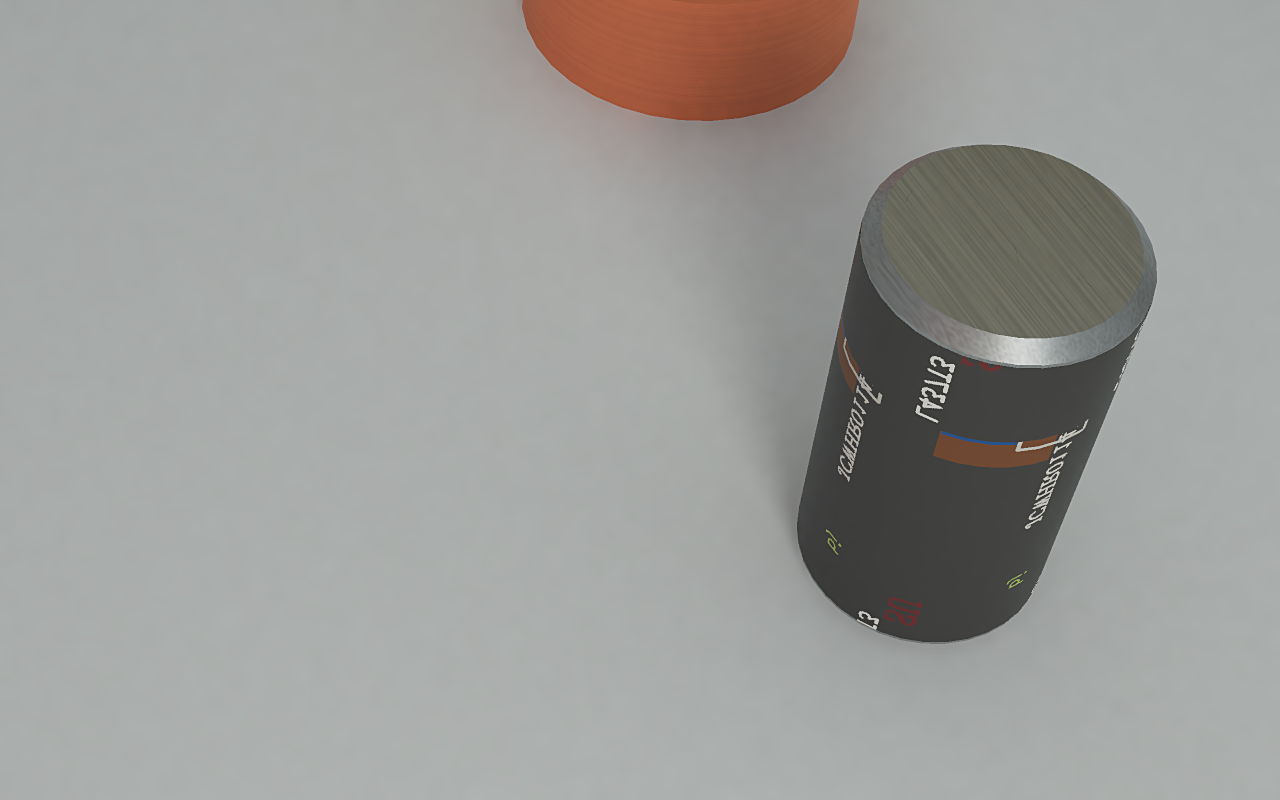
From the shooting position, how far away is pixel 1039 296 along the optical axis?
418mm

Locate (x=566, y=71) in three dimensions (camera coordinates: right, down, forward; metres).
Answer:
(-0.024, -0.106, 0.627)

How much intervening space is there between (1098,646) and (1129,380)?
0.093 m

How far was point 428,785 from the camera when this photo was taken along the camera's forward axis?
18.60 inches

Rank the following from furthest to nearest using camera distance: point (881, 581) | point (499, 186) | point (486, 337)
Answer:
point (499, 186) → point (486, 337) → point (881, 581)

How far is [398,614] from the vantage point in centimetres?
50.2

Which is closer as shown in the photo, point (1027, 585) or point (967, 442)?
point (967, 442)

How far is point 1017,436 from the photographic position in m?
0.431

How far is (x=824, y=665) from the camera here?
1.640ft

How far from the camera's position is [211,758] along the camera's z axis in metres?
0.473

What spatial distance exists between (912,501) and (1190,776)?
0.106 meters

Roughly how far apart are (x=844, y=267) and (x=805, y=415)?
59mm

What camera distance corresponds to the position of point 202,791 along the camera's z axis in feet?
1.535

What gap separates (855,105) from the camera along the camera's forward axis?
24.79 inches

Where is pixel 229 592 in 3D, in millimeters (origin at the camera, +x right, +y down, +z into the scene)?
(-106, 50, 502)

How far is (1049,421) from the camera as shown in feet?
1.408

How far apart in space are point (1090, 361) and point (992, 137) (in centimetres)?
22.3

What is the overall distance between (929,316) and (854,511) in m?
0.075

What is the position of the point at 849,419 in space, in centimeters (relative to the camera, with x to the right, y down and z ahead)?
(4.9, 0.5, 45.7)

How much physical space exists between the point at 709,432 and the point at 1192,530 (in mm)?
135

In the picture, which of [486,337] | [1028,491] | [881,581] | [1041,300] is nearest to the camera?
[1041,300]

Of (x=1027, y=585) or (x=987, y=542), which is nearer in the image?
(x=987, y=542)
